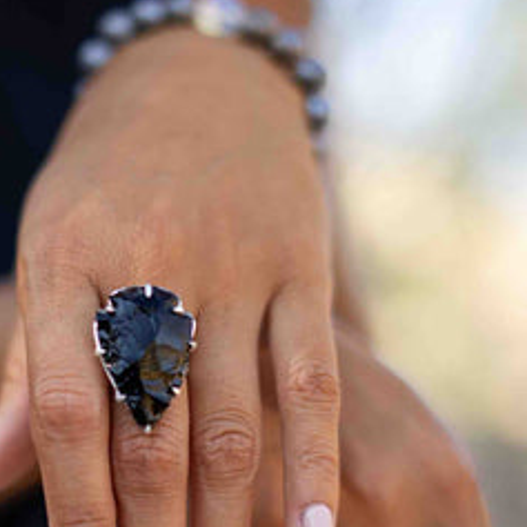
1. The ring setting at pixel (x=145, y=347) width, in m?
0.021 m.
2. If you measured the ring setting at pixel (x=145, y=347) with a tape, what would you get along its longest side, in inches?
1.2 in.
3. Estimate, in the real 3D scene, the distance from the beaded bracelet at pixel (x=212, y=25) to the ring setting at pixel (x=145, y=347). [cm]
16.1 cm.
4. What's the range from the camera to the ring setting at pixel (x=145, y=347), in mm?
310 mm.
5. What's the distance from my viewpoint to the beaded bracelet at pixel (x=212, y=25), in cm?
43.4 cm.
